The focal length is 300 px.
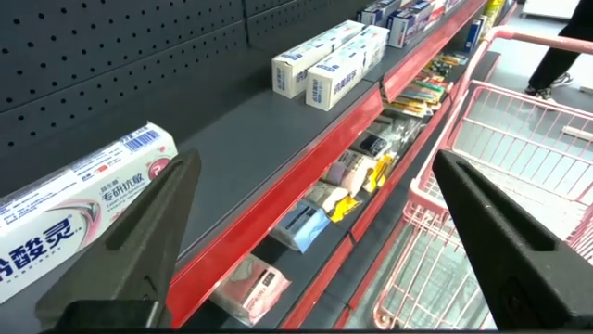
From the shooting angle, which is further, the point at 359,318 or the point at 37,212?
the point at 359,318

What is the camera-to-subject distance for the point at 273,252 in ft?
2.450

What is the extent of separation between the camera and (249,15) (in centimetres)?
62.2

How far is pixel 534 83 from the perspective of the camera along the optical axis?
2.071m

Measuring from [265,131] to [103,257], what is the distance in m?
0.330

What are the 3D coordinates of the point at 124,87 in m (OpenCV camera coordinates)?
(-0.269, -0.136, 0.474)

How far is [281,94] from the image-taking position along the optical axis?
1.542 ft

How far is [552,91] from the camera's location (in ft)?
7.226

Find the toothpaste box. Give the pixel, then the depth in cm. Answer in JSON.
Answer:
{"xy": [80, 218], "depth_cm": 26.4}

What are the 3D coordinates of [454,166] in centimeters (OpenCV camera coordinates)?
(6.0, -0.3, 11.5)

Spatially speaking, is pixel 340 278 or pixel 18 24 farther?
pixel 340 278

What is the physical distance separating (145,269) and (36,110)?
17.58 inches

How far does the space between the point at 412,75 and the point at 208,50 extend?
39.6 cm

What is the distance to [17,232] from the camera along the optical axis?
9.24 inches

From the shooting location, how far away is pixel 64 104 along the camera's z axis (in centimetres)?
41.7

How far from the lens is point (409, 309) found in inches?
44.14

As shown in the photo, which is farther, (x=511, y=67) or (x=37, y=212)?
(x=511, y=67)

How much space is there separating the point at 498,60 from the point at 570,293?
317.8cm
